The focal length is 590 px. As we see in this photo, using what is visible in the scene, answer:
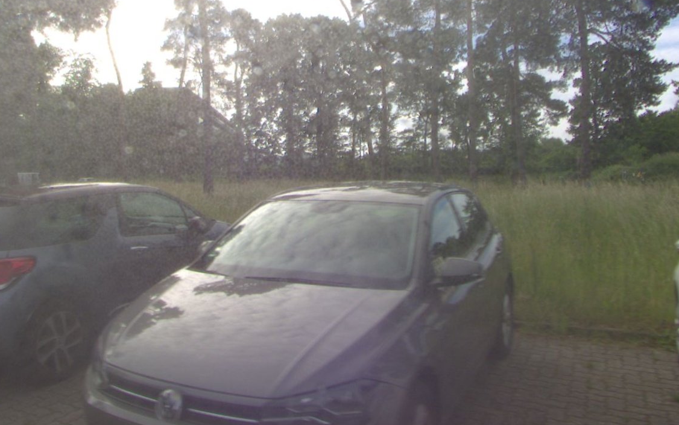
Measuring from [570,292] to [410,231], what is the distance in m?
2.94

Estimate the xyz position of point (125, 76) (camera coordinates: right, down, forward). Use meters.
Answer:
(-16.36, -9.99, 43.19)

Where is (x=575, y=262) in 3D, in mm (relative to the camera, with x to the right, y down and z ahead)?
(2972, 606, 8058)

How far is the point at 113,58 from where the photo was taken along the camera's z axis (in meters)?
43.3

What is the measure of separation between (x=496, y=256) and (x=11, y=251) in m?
3.55

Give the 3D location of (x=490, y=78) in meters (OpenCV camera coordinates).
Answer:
(12.87, -11.19, 52.75)

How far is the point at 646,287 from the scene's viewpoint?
6605 mm

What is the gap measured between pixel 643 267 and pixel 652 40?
4078cm

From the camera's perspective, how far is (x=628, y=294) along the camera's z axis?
6.19 m

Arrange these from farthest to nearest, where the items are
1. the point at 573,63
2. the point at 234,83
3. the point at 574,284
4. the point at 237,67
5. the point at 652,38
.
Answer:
1. the point at 234,83
2. the point at 237,67
3. the point at 652,38
4. the point at 573,63
5. the point at 574,284

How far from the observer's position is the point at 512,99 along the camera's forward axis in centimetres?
4933

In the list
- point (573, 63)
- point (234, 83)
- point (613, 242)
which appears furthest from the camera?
point (234, 83)

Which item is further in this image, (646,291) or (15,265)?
(646,291)

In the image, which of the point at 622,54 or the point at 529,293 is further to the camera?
the point at 622,54

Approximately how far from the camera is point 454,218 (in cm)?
417

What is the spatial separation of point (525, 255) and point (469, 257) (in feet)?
14.6

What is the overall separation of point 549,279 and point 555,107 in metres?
46.4

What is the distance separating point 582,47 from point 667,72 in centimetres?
585

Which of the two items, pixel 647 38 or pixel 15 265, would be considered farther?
pixel 647 38

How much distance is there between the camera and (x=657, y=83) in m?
42.8

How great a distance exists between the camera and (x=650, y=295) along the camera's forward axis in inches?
247

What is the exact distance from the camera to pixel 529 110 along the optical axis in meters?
53.4

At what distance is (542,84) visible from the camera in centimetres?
5008
